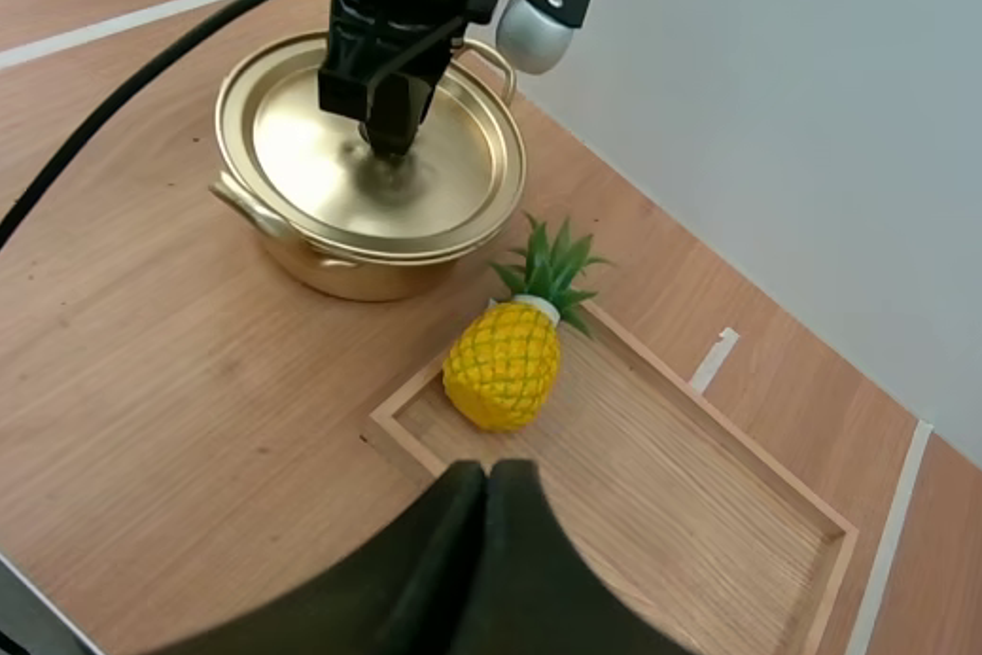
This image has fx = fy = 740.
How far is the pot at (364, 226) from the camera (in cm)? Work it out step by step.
Real size: about 16.5 cm
Opposite edges: (223, 160), (524, 175)
Size in pixels = sqrt((524 - 223)^2 + (175 - 160)^2) = 301 px
Depth = focal length * real size / size in pixels = 740 * 16.5 / 301 = 40.6 cm
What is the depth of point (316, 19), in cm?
56.1
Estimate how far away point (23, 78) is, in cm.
43.0
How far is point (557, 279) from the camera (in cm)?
42.1
